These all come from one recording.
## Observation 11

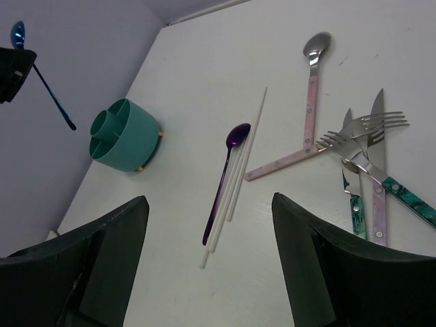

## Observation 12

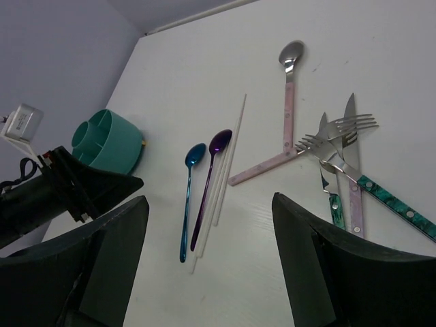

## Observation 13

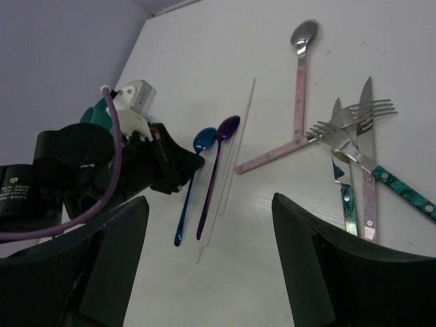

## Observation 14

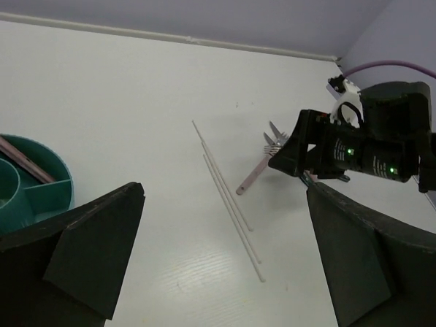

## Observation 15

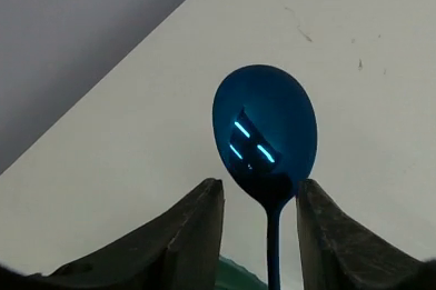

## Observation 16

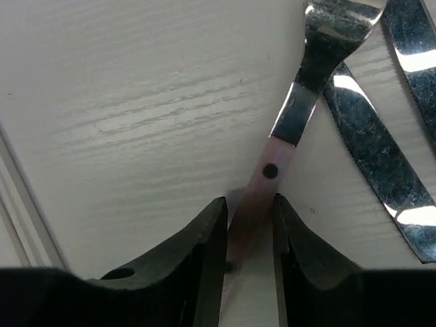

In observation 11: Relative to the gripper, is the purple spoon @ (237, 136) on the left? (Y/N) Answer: N.
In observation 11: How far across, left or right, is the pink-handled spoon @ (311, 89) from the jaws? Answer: Right 138 mm.
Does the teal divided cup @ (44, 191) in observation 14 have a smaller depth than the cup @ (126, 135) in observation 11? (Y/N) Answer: Y.
